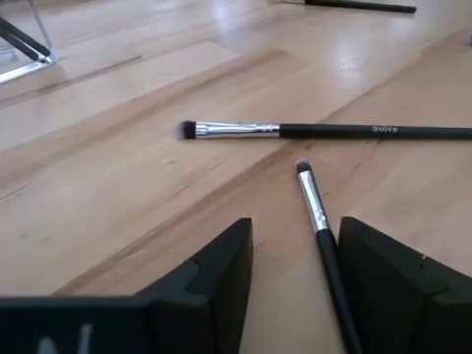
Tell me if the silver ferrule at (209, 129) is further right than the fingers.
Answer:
no
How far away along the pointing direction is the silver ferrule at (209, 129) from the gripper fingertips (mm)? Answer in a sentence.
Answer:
Counting only the direction the gripper points, the silver ferrule at (209, 129) is ahead of the jaw tips by 39 mm.
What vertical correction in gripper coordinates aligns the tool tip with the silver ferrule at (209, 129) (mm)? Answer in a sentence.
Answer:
For the arm to point straight at the silver ferrule at (209, 129), its up/down shift in the end effector's frame is 29 mm up.
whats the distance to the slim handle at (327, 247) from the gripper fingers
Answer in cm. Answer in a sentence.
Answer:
Distance from the claw tips to the slim handle at (327, 247) is estimated at 1.4 cm.
